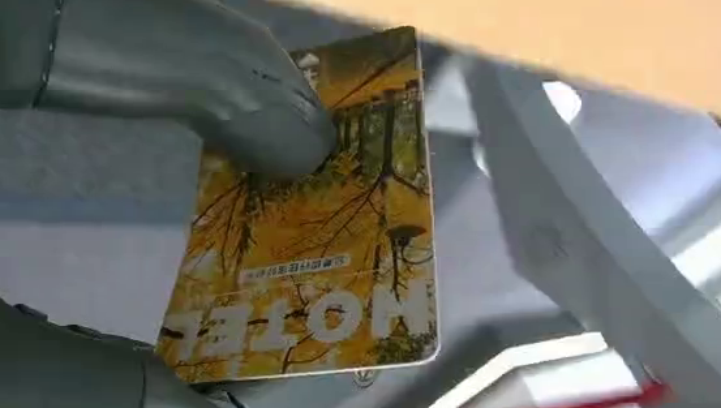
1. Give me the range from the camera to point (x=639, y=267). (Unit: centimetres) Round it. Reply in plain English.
Around 111 cm.
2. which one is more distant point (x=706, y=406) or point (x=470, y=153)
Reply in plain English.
Point (x=470, y=153) is more distant.
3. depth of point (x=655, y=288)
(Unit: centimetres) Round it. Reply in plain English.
Somewhere near 108 cm.
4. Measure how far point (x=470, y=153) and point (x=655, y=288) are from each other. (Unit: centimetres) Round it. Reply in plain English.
~80 cm
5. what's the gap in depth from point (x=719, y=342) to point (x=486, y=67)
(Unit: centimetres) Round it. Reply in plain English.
It's 35 cm farther away.
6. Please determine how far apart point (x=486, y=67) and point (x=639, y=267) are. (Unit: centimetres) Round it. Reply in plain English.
They're about 57 cm apart.
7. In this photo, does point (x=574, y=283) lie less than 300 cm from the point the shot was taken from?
Yes
